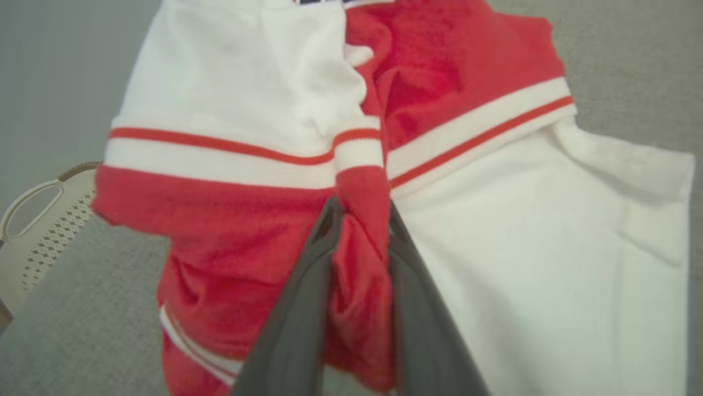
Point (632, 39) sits 0.14 meters from the camera.
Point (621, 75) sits 0.13 meters from the camera.
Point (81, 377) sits 0.10 meters from the camera.
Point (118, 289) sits 0.12 meters from the camera.
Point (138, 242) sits 0.13 meters from the camera.
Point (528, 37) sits 0.12 meters from the camera.
